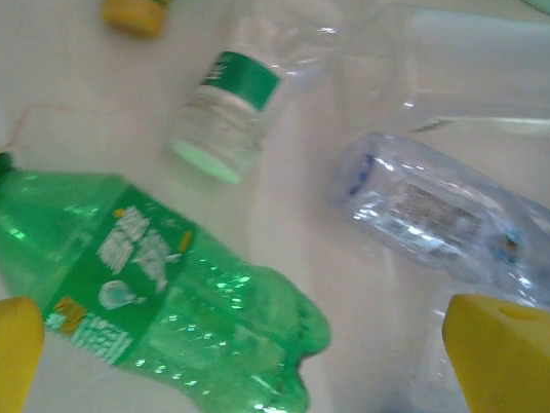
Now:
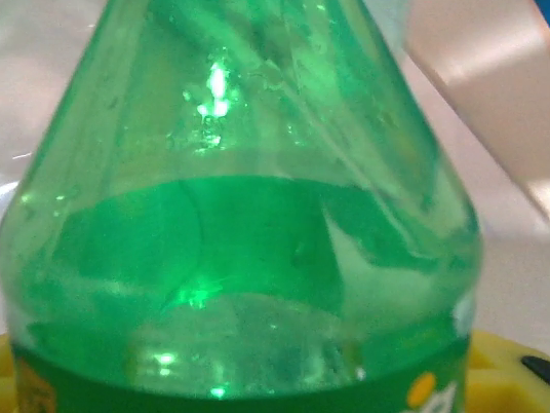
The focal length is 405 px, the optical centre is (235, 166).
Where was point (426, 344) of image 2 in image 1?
on the gripper
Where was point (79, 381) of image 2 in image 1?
on the gripper
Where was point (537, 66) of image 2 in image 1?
out of view
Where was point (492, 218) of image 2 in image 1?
out of view
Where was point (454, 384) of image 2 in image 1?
on the gripper
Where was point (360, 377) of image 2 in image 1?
on the gripper
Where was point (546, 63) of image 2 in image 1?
out of view
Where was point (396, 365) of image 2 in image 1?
on the gripper
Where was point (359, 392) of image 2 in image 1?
on the gripper
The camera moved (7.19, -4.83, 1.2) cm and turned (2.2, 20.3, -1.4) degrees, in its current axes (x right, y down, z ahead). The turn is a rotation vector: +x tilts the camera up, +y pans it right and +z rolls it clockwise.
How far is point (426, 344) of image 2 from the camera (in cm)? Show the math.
Same point in image 1: it moves with the camera, so can't triangulate
Depth ~ 7.0 cm
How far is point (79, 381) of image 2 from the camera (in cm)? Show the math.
Same point in image 1: it moves with the camera, so can't triangulate
Depth ~ 5.8 cm
